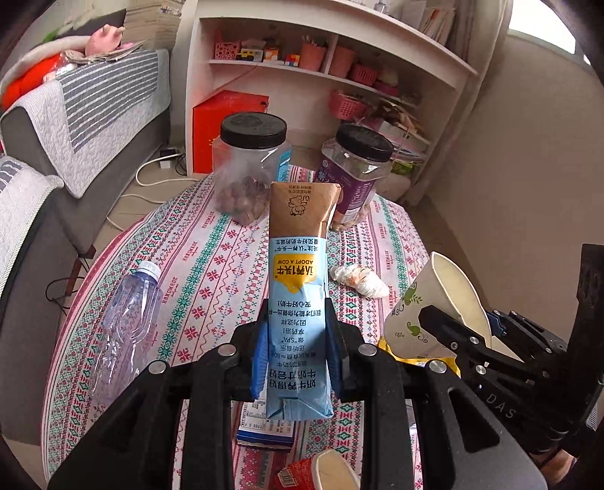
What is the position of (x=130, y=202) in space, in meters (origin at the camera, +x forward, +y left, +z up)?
(0.677, 0.609, 0.169)

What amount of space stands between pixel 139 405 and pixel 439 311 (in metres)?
0.17

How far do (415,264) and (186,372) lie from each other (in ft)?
1.36

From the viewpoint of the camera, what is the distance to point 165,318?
0.803 ft

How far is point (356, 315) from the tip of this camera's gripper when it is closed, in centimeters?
20.6

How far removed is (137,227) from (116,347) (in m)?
0.21

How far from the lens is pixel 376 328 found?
30.2cm

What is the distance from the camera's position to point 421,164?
0.87 metres

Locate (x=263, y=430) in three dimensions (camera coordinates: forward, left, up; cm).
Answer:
(17.8, 3.3, -18.0)

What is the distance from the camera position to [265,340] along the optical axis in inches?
3.72

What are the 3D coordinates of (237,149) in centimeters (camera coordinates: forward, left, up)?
(27.5, 7.8, 13.0)

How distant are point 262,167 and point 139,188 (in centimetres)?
72.7

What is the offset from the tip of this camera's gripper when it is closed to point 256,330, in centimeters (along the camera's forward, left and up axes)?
(-4.0, 1.7, 0.2)

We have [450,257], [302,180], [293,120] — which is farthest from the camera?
[293,120]

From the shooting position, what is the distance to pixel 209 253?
32.7 cm

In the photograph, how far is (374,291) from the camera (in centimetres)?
32.1

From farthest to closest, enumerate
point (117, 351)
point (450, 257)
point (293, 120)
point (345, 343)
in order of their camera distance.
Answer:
1. point (293, 120)
2. point (450, 257)
3. point (117, 351)
4. point (345, 343)

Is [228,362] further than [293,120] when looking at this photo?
No

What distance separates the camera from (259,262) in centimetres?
33.2

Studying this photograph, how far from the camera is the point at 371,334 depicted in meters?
0.29

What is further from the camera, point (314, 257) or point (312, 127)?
point (312, 127)

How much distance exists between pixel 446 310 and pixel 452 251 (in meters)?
0.91

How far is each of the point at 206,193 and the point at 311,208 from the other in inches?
14.27

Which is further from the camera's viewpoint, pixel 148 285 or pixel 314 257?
pixel 148 285

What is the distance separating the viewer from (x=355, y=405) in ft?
0.74

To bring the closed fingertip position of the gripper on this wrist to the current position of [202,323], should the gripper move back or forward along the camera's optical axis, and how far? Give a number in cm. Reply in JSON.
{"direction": "forward", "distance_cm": 12.4}

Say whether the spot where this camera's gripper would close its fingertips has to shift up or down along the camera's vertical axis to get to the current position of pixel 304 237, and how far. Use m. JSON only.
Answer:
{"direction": "up", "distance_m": 0.040}
